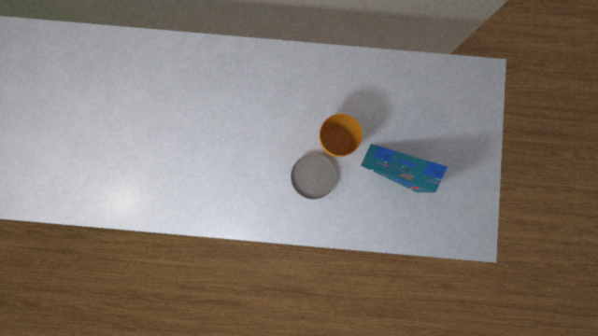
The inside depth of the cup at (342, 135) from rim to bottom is 8.9cm.
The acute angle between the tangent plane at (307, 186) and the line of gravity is 90°.
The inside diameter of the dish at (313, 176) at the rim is 10.7cm.
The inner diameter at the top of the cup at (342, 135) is 9.3cm.
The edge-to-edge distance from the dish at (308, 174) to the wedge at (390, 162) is 6.6cm.
